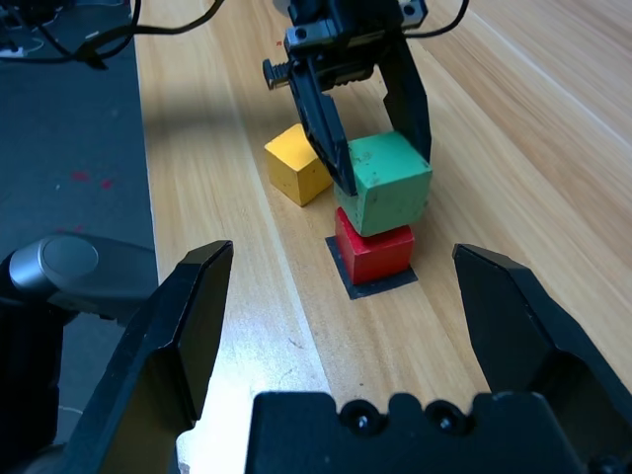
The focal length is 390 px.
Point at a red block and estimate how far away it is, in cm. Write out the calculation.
Location: (373, 252)
Edge pixels: (338, 245), (413, 245)
Size in pixels = 413 − 338 = 75 px
True size ≈ 5.0 cm
Distance from the camera = focal length × true size ÷ size in pixels = 390 × 5.0 ÷ 75 = 26.0 cm
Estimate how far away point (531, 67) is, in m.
0.400
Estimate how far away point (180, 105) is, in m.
0.389
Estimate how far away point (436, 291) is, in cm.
25.6
